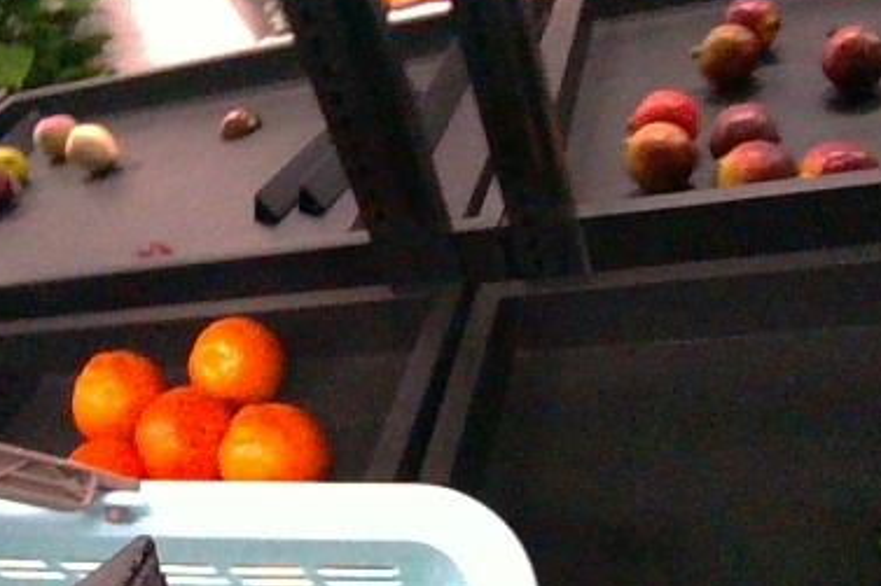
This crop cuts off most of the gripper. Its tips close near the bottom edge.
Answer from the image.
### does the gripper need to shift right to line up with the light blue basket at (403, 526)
no

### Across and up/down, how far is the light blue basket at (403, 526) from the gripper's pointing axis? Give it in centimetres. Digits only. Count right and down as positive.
(-2.3, 11.6)

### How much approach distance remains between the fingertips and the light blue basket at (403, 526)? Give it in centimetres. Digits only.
14.0

